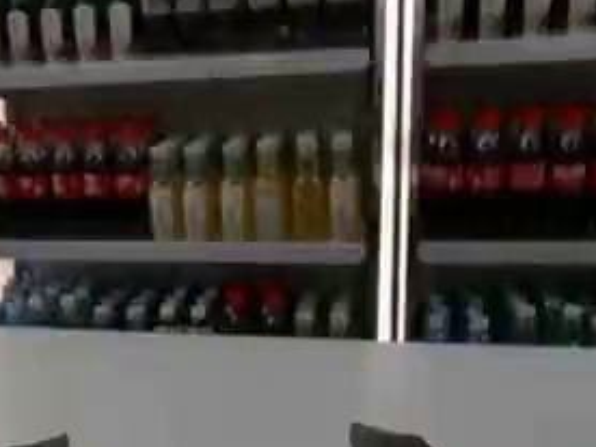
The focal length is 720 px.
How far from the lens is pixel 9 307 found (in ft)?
5.005

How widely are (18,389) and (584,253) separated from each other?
106.0cm

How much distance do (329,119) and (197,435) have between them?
4.299 ft

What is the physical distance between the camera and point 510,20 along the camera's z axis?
1.405 m

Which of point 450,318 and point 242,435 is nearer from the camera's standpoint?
point 242,435

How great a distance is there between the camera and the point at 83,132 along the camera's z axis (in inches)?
59.39

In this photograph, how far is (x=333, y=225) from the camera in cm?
141.9

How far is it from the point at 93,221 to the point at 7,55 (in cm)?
39.5

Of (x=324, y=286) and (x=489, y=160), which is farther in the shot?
(x=324, y=286)

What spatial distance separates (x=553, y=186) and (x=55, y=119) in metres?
1.106

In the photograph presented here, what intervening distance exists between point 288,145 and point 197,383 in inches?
36.77

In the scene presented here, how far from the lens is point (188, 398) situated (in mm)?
542

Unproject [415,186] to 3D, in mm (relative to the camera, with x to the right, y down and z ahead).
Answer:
(200, -61, 1312)

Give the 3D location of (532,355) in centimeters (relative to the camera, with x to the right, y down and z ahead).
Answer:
(19.9, 11.5, 64.1)

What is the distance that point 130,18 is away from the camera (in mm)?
1436

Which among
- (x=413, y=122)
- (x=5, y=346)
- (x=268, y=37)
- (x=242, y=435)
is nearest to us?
(x=242, y=435)

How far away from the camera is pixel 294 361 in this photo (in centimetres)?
62.3

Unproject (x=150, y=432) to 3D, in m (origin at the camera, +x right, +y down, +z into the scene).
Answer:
(-0.104, 0.147, 0.483)

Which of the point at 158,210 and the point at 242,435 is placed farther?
the point at 158,210

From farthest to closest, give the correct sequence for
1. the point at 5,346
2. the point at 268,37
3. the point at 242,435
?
1. the point at 268,37
2. the point at 5,346
3. the point at 242,435

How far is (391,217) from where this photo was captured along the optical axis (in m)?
1.295

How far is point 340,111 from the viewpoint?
172.6cm

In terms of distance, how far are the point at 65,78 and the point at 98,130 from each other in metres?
0.126
